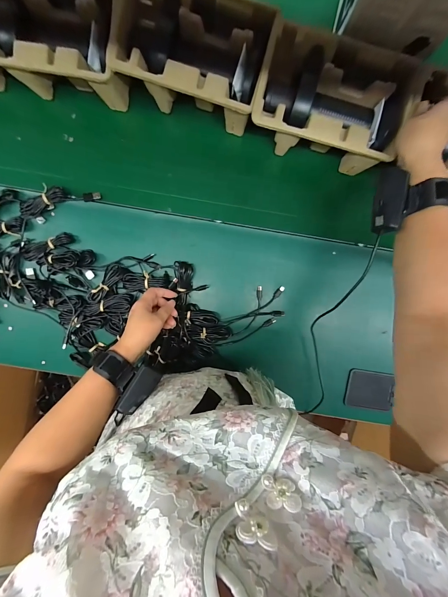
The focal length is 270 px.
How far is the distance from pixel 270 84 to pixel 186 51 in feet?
0.497

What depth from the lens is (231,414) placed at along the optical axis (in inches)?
9.50

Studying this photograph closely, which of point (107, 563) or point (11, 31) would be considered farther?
point (11, 31)

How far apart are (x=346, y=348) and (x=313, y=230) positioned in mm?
288

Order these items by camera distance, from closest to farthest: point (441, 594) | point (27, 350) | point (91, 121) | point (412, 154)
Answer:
point (441, 594)
point (412, 154)
point (91, 121)
point (27, 350)

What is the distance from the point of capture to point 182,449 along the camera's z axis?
219 millimetres

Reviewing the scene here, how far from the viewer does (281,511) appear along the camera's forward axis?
17.3cm

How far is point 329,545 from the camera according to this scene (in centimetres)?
15.6

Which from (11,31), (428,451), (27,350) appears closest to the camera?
(428,451)

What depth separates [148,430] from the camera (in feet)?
0.784

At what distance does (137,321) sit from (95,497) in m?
0.259

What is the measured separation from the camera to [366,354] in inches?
20.40

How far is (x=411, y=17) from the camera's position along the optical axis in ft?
1.216

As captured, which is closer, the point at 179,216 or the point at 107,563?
the point at 107,563

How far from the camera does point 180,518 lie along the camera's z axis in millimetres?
163

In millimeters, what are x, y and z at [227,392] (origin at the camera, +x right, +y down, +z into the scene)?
(5, 135, 382)

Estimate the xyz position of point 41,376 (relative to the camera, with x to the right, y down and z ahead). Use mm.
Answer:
(-577, 246, 842)

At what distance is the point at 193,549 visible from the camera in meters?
0.147

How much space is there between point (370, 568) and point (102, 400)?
0.319 metres

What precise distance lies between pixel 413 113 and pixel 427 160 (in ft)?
0.413

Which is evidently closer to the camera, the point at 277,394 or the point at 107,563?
the point at 107,563

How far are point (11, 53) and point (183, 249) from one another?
37.9 centimetres

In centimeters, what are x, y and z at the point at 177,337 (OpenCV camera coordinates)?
(-8.5, 7.1, 48.3)
